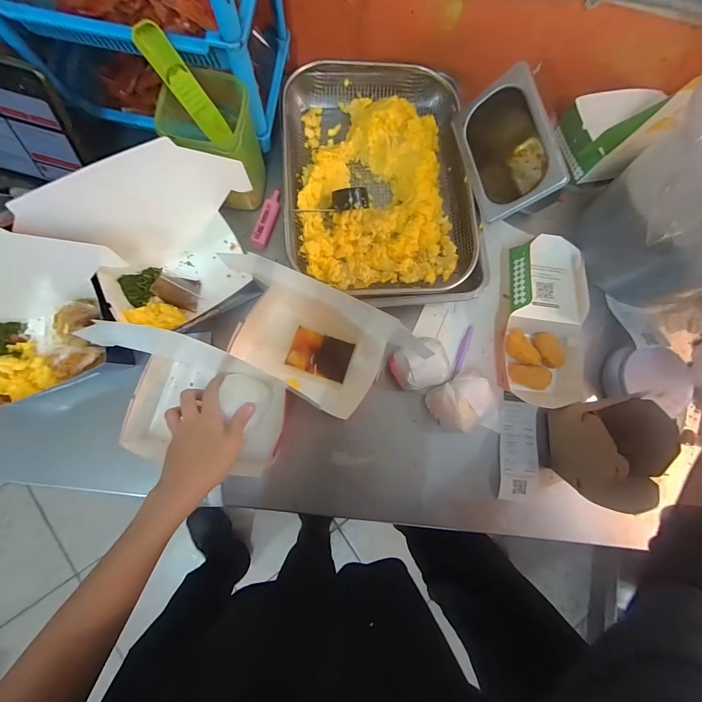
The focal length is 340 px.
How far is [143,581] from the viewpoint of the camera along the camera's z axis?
0.328m

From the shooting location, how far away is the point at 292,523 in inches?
50.40

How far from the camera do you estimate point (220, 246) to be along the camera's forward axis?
522 millimetres

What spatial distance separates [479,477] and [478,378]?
0.147 meters

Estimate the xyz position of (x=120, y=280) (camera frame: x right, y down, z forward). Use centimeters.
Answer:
(-32.3, -10.0, 48.5)

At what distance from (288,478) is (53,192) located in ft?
1.394

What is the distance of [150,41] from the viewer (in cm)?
36.1

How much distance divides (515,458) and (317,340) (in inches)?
13.24

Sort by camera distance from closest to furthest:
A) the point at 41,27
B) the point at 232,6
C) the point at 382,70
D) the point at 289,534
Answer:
the point at 232,6
the point at 41,27
the point at 382,70
the point at 289,534

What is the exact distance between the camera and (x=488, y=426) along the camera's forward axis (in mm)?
489

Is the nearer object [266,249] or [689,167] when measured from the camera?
[689,167]

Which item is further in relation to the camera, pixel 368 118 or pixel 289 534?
pixel 289 534

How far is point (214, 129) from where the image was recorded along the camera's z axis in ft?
1.439

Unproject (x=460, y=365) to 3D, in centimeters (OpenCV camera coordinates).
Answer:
(16.9, 2.2, 50.5)

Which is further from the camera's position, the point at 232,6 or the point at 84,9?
the point at 84,9

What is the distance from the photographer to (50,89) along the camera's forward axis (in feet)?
1.315

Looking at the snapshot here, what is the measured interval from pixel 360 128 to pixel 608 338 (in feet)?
1.746

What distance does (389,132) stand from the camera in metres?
0.512

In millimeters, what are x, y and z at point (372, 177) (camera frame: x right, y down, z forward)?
(37, -287, 550)

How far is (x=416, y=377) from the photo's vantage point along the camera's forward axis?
45.5 centimetres

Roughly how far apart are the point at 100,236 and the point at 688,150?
2.240ft

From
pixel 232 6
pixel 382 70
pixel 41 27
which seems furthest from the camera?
pixel 382 70

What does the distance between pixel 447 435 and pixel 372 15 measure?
66.7cm
